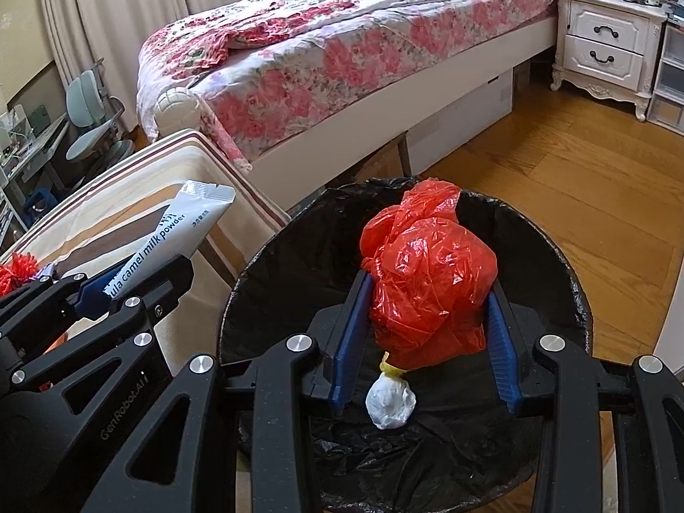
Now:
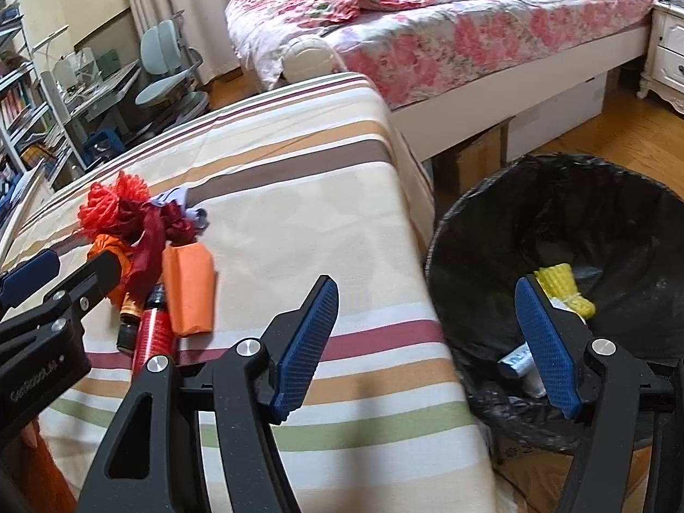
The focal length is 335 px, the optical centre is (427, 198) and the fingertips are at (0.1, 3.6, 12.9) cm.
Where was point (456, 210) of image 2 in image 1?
[257, 258]
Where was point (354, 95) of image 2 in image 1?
[177, 155]
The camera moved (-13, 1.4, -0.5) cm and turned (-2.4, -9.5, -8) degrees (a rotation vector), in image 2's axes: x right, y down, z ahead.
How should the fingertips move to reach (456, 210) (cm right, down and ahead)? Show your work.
In image 1: (257, 258)
Lens distortion: too large to triangulate
Depth ≈ 28.2 cm
Right of the camera = (x - centre x) * depth / focal length = (456 - 427) * 28.2 / 335 = 2.4 cm
Down from the camera = (y - centre y) * depth / focal length = (210 - 198) * 28.2 / 335 = 1.0 cm
From the fingertips = (right, down, depth) - fingertips = (2.4, 1.0, 28.2) - (0.1, 3.6, 12.9) = (2.3, -2.6, 15.3) cm
Is that point where the fingertips would close? no
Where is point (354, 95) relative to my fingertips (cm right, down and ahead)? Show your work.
In image 1: (177, 155)
Lens distortion: too large to triangulate
Depth ≈ 31.9 cm
Right of the camera ≈ -7.4 cm
Down from the camera ≈ -10.3 cm
From the fingertips = (right, down, depth) - fingertips = (-7.4, -10.3, 31.9) - (0.1, 3.6, 12.9) = (-7.5, -13.9, 19.0) cm
Is that point where the fingertips would close? no
